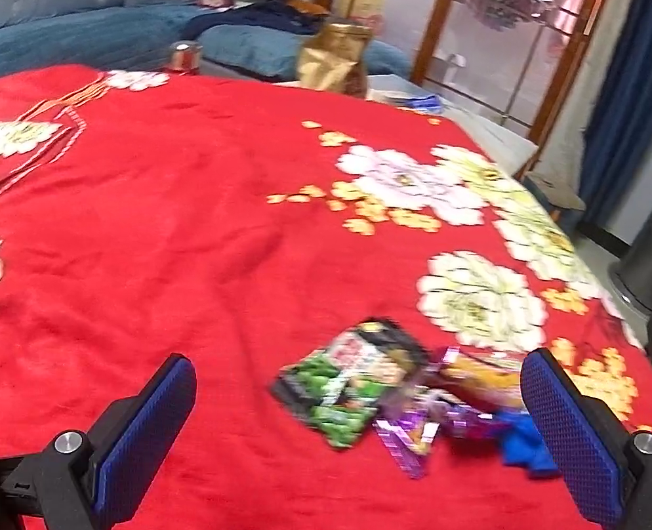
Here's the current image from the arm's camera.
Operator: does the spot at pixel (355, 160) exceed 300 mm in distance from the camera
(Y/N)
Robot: Y
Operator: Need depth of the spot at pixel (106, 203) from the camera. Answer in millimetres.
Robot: 275 mm
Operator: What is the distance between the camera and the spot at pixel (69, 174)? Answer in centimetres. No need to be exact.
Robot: 29 cm
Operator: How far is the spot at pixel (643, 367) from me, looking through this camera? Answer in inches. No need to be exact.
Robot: 11 in
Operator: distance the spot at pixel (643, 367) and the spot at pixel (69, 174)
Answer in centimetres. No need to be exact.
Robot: 53 cm
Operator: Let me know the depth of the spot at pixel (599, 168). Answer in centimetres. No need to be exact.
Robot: 154 cm
